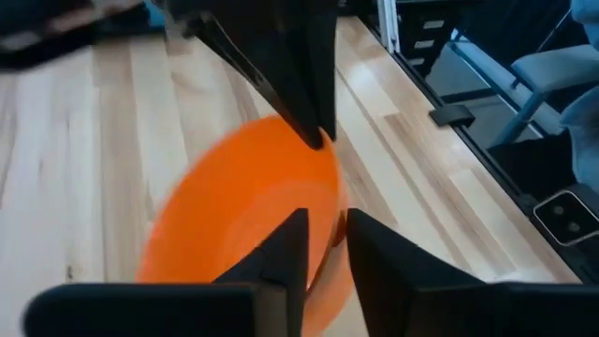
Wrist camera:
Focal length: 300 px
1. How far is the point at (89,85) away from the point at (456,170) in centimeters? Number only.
44.3
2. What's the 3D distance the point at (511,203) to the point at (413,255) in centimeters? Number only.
33.2
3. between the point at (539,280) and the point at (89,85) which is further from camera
point at (89,85)
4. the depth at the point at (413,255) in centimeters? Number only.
7.1
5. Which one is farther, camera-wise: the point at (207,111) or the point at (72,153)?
point at (207,111)
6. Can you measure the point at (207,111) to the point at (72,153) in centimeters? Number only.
14.1
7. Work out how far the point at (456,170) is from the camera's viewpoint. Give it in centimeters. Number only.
34.9
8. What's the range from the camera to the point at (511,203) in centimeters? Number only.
33.1
